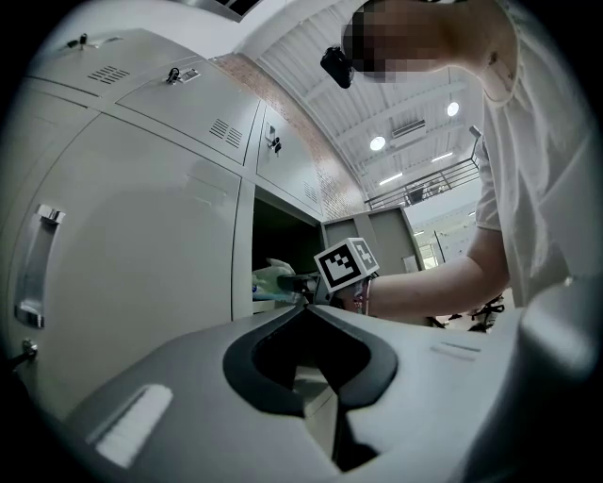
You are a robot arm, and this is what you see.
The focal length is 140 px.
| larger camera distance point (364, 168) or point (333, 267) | point (364, 168) |
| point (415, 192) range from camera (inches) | 140.6 |
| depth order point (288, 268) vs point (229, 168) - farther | point (288, 268) |
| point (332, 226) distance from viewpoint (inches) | 17.2 |
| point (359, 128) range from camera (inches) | 130.7 |
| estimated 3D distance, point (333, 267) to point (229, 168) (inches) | 9.5 |
